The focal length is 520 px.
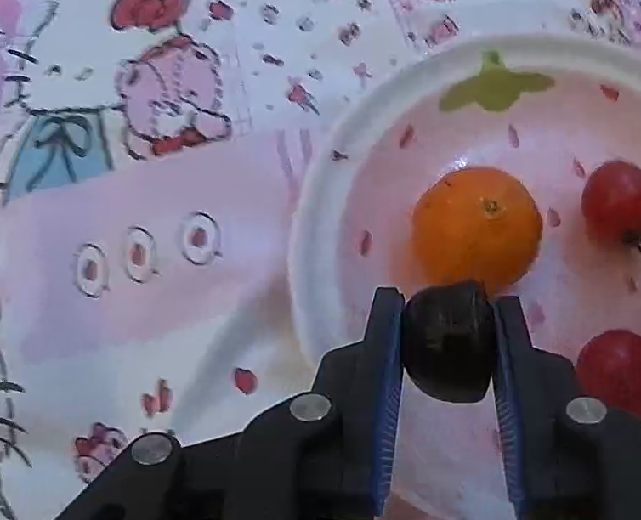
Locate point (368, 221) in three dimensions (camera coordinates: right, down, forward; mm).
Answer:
(17, -13, 180)

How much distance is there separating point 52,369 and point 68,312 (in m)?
0.02

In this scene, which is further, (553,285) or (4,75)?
(4,75)

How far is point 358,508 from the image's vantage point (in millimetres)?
69

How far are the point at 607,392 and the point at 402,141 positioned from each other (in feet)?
0.38

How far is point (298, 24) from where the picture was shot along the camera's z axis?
0.688 feet

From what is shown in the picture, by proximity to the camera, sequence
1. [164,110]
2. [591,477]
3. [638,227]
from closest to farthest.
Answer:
[591,477] → [638,227] → [164,110]

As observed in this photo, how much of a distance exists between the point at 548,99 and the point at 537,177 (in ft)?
0.12

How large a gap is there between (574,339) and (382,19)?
152 mm

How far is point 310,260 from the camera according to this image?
163 millimetres

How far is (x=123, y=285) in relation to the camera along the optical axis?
0.570 feet

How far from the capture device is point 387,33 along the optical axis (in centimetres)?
20.2

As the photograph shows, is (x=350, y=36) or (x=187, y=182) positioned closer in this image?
(x=187, y=182)

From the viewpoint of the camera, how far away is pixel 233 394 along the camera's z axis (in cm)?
16.5

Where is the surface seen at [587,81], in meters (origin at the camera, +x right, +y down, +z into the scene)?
(0.111, -0.074, 0.190)

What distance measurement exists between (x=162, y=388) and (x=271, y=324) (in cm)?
4.4

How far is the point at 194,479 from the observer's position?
74 mm

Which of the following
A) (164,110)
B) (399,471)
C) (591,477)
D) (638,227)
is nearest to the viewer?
(591,477)

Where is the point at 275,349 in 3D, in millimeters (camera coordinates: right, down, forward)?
(-15, 29, 169)

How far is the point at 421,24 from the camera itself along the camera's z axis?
20.1 centimetres

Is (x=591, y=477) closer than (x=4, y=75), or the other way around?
(x=591, y=477)

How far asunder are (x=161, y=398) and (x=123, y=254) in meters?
0.05

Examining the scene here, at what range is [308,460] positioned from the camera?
0.245ft
